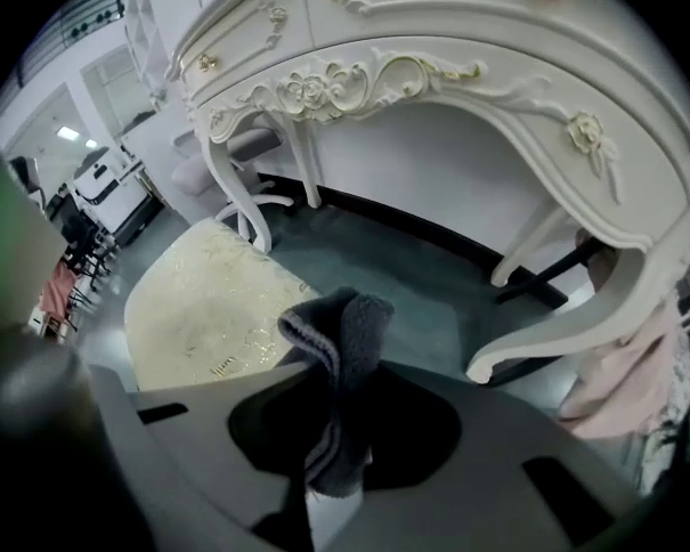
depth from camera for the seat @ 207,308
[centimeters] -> The distance from the camera to the seat @ 207,308 is 15.0cm.
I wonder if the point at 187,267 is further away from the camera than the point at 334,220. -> no
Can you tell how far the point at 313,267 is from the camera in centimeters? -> The distance from the camera to the point at 313,267 is 71.0cm.
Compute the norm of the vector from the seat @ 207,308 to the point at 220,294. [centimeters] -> The point at 220,294 lies at a distance from the seat @ 207,308 of about 2.1cm.
